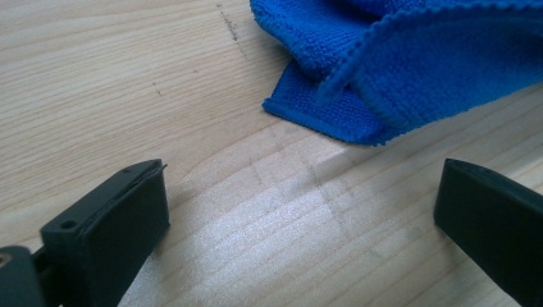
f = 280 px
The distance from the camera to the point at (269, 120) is 11.4 cm.
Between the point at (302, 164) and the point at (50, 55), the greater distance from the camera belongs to the point at (50, 55).
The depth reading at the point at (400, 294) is 8.5 cm.
